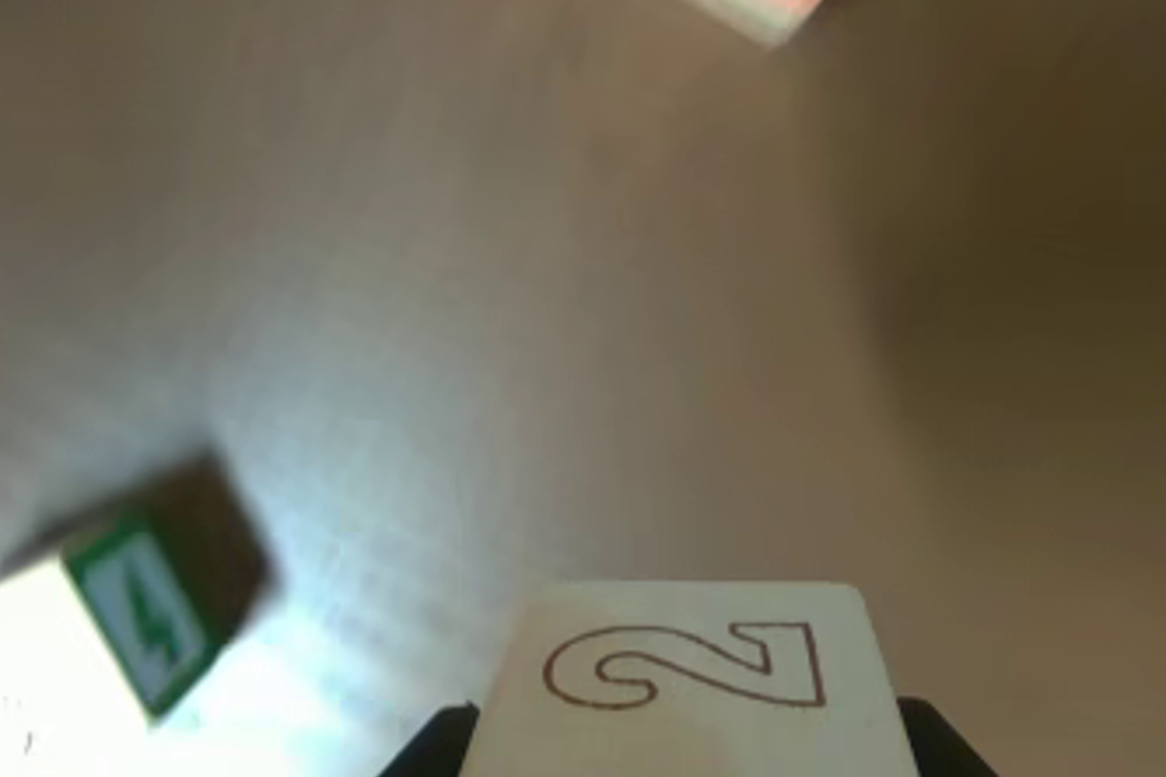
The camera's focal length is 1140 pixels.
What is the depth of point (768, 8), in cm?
17.5
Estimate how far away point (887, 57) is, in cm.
18.4
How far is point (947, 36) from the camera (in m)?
0.183
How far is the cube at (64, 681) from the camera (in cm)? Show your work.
Actual span ≈ 3.1 cm
Opposite edges: (13, 576), (104, 761)
Span in the image = √((104 - 13)² + (761 - 576)²) = 206 px
Depth = focal length × actual span / span in the image = 1140 × 3.1 / 206 = 17.2 cm
